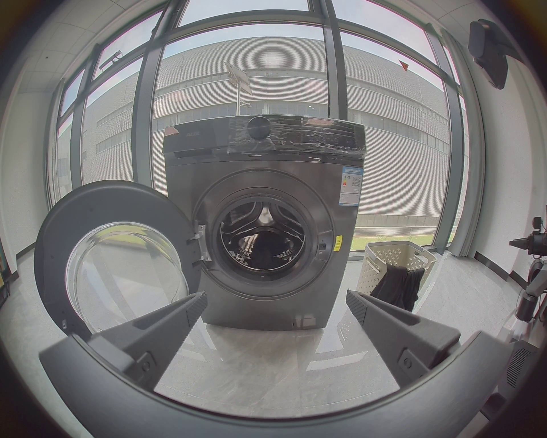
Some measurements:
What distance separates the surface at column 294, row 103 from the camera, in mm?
847 millimeters
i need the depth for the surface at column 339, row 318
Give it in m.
0.637 meters
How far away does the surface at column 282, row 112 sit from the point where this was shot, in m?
0.873 meters
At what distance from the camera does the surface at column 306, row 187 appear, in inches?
15.4 inches
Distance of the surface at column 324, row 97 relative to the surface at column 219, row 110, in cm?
74.9 centimeters
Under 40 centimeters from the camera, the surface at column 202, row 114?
nope
